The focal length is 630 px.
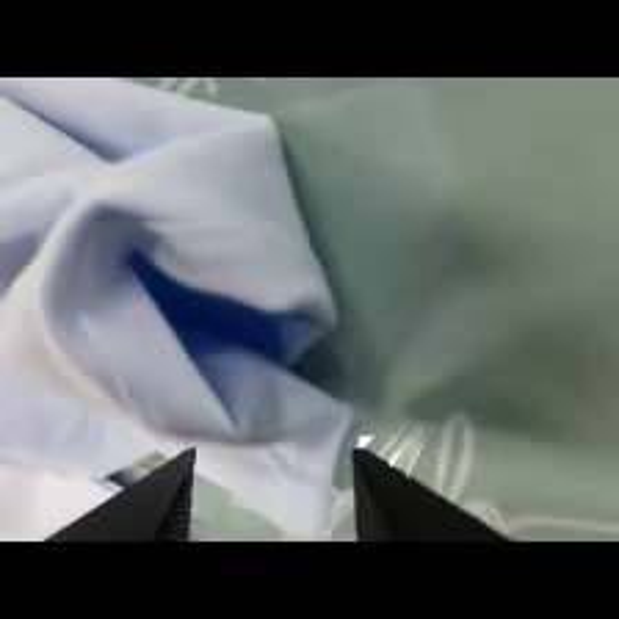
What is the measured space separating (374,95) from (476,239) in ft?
0.12

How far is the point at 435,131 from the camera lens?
0.13 m

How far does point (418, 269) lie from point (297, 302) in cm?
3.4

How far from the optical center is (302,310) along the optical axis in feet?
0.55

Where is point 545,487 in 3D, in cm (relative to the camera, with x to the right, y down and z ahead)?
(6.8, 3.6, 15.7)

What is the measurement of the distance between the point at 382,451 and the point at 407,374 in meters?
0.03

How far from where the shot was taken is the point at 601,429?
0.14m

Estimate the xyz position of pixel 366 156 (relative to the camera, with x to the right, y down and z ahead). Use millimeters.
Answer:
(22, -43, 144)

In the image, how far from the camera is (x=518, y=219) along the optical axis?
130mm

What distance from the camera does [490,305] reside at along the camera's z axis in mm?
143

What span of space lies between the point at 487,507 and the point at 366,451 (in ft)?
0.12

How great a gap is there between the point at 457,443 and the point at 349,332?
1.59 inches

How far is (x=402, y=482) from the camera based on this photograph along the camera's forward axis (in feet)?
0.54

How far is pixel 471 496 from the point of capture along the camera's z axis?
172 millimetres

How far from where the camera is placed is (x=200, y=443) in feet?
0.63

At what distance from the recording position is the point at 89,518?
0.14 meters

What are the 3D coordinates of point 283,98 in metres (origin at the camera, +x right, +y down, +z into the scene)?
(0.003, -0.058, 0.149)

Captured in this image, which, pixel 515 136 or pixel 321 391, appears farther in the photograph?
pixel 321 391

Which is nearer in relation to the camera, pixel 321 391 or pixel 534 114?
pixel 534 114

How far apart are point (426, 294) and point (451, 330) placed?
11 millimetres
